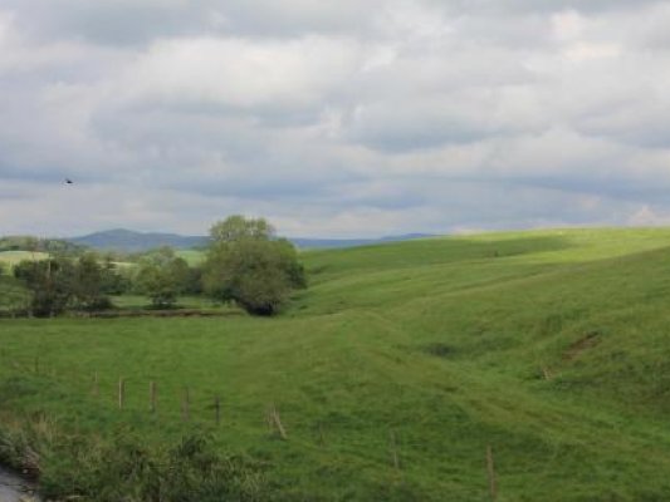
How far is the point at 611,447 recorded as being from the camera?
3761cm

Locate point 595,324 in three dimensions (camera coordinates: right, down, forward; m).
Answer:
(18.01, 5.10, 56.36)

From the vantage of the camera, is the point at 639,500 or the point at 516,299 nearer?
the point at 639,500

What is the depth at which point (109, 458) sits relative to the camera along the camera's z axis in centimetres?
3511

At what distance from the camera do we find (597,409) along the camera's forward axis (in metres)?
44.5

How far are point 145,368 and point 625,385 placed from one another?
3582cm

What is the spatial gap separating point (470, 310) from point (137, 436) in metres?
37.5

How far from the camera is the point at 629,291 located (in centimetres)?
6213

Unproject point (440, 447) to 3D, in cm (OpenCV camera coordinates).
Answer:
(508, 948, 3907)

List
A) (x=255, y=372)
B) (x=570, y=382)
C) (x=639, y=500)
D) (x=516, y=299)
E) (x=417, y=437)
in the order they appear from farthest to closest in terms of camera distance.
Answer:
1. (x=516, y=299)
2. (x=255, y=372)
3. (x=570, y=382)
4. (x=417, y=437)
5. (x=639, y=500)

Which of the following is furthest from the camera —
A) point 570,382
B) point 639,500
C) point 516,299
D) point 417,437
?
point 516,299

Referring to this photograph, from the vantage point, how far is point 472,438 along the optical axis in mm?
39719

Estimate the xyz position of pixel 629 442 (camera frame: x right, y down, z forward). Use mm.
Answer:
(13966, 9107, 38693)

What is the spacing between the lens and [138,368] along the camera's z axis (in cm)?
6351

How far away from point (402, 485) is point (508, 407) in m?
14.2

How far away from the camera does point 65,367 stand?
6475 cm

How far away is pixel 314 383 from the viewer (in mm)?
51703

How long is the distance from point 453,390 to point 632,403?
9.80 meters

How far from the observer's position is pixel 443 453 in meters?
38.2

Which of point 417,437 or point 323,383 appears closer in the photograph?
point 417,437

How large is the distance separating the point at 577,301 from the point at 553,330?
5.07 meters

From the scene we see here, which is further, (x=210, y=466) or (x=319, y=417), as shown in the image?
(x=319, y=417)

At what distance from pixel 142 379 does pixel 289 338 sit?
15.4m
